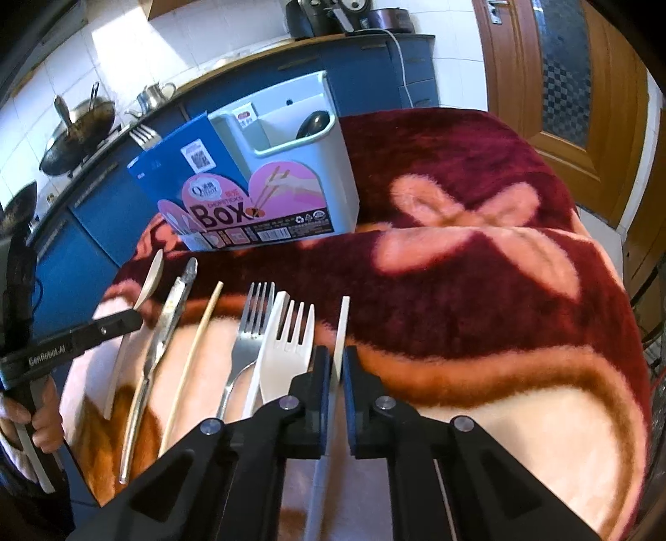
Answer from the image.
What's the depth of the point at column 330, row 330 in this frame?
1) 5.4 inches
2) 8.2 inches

1

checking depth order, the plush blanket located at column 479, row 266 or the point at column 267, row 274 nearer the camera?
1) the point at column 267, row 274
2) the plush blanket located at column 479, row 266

2

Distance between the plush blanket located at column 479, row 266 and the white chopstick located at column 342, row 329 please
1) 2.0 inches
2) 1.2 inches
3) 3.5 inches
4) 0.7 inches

3

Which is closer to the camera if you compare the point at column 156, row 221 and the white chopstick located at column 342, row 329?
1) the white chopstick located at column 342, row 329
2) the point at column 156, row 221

1

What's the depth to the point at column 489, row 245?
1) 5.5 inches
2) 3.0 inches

1

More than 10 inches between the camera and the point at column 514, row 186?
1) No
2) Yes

1

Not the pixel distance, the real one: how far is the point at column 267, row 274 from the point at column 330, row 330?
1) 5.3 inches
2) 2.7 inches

2

